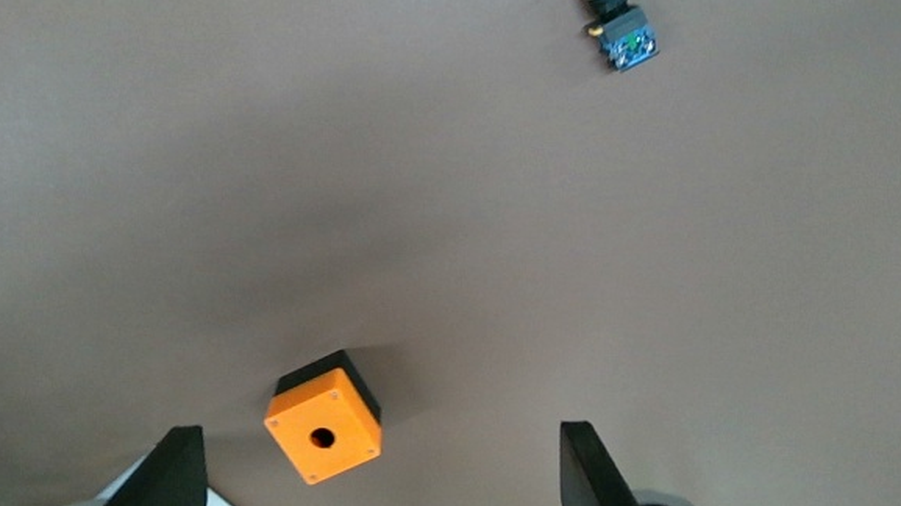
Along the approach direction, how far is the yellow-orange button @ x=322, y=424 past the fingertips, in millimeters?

Close to 329mm.

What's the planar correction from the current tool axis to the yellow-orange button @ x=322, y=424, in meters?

You'd move 0.070m to the left and 0.155m down.

